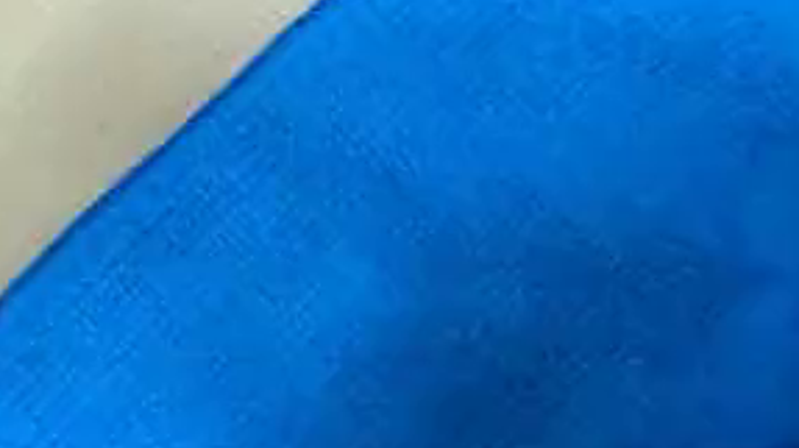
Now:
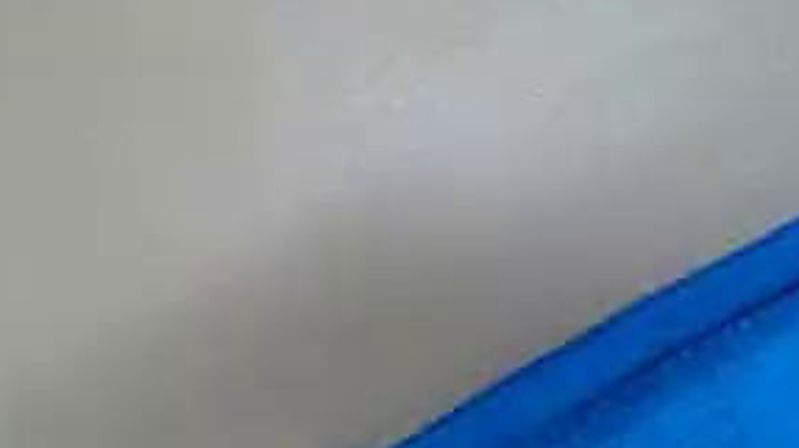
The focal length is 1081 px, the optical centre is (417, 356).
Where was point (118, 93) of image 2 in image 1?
out of view
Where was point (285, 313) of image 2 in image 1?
out of view
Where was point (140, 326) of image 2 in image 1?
out of view
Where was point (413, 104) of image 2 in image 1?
out of view
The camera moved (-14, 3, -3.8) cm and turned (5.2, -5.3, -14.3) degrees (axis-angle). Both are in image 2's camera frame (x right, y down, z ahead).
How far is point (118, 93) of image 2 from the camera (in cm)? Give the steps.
Match in image 1: out of view, so can't triangulate
Estimated depth ≈ 21.1 cm
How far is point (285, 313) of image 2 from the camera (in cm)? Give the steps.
Match in image 1: out of view, so can't triangulate
Estimated depth ≈ 21.5 cm
